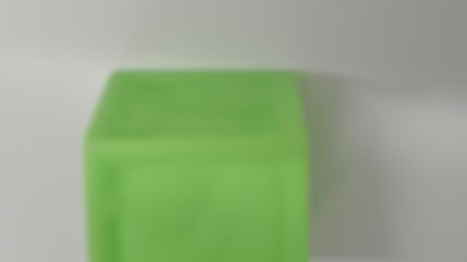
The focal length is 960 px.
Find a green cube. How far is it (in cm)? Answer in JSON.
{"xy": [198, 160], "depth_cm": 22.2}
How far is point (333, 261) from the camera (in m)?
0.283
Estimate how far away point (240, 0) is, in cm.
26.3
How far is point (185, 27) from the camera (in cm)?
26.5
